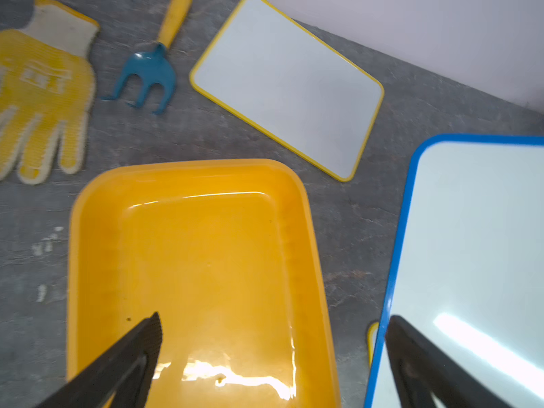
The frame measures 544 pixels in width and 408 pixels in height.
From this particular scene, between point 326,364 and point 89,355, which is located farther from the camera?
point 326,364

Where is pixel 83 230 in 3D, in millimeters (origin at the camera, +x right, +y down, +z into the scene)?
(-189, 24, 225)

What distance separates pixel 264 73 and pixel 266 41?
0.059 m

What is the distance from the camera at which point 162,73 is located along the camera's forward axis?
0.328 meters

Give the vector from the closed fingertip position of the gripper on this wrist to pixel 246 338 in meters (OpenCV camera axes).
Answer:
(-0.031, 0.118, 0.209)

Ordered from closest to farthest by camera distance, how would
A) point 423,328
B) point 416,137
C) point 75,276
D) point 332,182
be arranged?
point 423,328 < point 75,276 < point 332,182 < point 416,137

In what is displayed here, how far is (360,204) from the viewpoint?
0.388 m

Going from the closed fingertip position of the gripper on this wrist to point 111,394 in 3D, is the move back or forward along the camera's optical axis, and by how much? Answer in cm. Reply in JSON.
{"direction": "back", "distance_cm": 2.8}

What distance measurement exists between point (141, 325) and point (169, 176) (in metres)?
0.214

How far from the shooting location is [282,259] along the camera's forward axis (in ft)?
1.097

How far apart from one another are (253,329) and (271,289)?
0.054 meters

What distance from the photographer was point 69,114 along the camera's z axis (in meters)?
0.289

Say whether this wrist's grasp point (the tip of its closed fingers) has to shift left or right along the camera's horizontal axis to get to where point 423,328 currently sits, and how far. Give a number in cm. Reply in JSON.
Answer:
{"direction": "right", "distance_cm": 11.8}

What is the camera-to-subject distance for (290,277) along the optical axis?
32.8 cm

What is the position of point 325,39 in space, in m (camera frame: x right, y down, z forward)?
(0.101, -0.290, 0.430)

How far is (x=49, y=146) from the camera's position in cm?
27.6

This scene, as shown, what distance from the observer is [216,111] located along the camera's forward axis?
0.349 m

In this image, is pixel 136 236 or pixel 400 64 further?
pixel 400 64

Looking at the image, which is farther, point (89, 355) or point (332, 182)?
point (332, 182)

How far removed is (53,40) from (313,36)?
0.398m

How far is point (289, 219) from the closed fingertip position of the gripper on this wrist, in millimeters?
228

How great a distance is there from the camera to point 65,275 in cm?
26.6

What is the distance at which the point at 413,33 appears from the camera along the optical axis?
434mm

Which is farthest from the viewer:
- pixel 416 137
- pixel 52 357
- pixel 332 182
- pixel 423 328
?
pixel 416 137

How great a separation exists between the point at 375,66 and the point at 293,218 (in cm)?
34.9

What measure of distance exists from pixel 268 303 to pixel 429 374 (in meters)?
0.266

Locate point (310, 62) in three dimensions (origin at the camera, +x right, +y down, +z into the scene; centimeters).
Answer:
(6.8, -23.7, 40.6)
